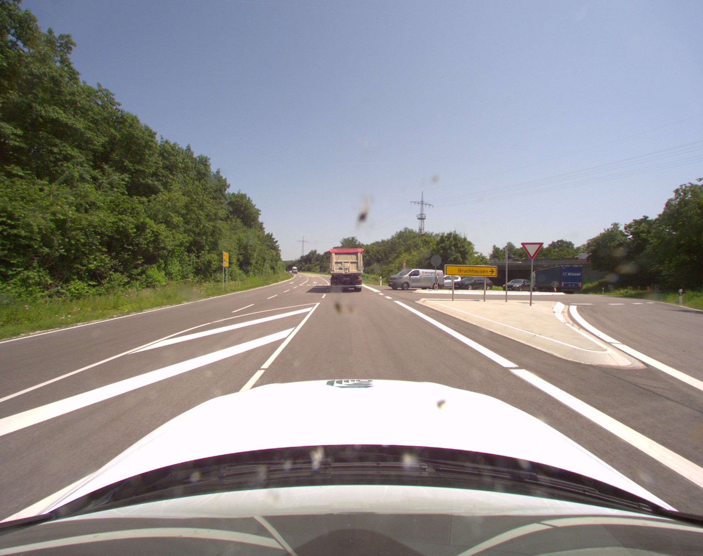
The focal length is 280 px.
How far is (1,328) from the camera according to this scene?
29.6 ft

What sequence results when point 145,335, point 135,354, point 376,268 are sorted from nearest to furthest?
1. point 135,354
2. point 145,335
3. point 376,268

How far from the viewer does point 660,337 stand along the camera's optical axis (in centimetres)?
712

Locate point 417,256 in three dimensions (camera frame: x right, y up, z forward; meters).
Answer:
(11.46, 3.71, 50.03)

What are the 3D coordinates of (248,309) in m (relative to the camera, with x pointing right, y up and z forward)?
(-4.52, -1.35, 12.36)

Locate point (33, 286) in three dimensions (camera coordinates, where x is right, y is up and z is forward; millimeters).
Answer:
(-13999, -374, 12248)

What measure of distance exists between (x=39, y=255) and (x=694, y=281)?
5506 centimetres

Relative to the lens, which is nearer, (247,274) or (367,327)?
(367,327)

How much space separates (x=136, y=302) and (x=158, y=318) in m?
7.01

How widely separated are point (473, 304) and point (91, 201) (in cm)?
1916

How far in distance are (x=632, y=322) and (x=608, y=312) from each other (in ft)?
10.1

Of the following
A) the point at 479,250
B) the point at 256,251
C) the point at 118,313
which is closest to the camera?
the point at 118,313

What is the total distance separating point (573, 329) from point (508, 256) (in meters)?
7.28

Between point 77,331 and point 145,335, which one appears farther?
point 77,331

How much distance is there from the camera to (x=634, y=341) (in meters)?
6.44

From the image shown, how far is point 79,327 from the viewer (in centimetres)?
872

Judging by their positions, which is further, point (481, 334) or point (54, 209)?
point (54, 209)

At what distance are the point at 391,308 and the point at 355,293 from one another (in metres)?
8.78

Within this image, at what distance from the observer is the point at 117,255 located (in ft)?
56.9

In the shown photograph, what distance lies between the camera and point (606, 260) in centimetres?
5093

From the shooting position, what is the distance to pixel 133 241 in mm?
17892

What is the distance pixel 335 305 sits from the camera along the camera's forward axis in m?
13.1

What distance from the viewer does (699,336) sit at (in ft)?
24.2
